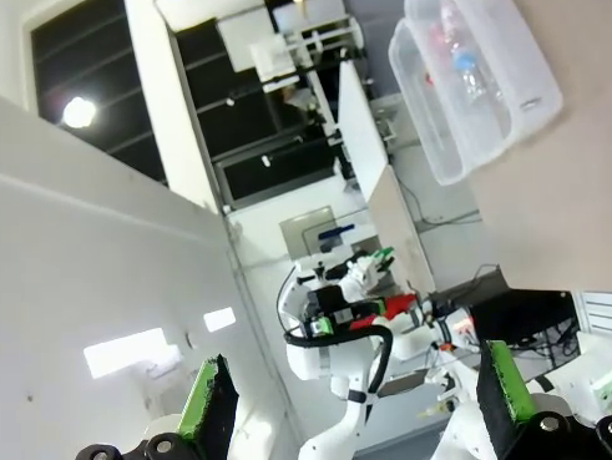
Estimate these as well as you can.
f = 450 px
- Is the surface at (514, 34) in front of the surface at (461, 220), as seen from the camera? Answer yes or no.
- Yes.
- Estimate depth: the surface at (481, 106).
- About 0.82 m.
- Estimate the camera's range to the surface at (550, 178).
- About 0.66 m.
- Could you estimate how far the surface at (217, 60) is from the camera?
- About 4.45 m.
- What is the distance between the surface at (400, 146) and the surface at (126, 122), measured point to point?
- About 2.91 m.
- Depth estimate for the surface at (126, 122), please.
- About 4.17 m.
